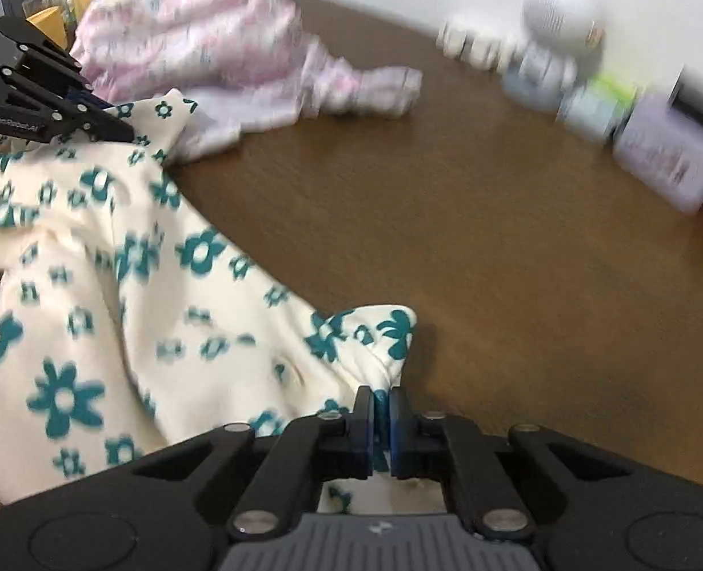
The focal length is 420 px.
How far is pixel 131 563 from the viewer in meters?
0.043

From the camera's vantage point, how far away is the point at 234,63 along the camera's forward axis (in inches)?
12.94

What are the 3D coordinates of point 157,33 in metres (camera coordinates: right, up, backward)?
(-0.202, 0.256, -0.351)

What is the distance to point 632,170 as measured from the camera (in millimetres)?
320

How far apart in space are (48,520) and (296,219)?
23.0 cm

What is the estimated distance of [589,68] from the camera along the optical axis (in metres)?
0.354

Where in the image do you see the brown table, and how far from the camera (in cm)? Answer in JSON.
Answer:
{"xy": [497, 226], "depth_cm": 26.5}

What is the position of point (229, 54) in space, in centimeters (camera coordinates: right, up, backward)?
(-10.7, 19.8, -32.1)

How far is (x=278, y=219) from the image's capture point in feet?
0.865

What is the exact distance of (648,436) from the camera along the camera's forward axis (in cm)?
17.9

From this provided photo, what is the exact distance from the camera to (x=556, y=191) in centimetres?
29.2

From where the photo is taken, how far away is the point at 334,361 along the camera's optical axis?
0.196m

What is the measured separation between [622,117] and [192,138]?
14.66 inches

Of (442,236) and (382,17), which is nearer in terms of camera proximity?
(442,236)

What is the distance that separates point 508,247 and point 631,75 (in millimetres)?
277

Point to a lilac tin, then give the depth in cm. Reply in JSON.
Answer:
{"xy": [668, 158], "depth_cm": 28.9}

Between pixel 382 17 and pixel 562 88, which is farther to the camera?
pixel 382 17

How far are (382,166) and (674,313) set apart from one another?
231mm
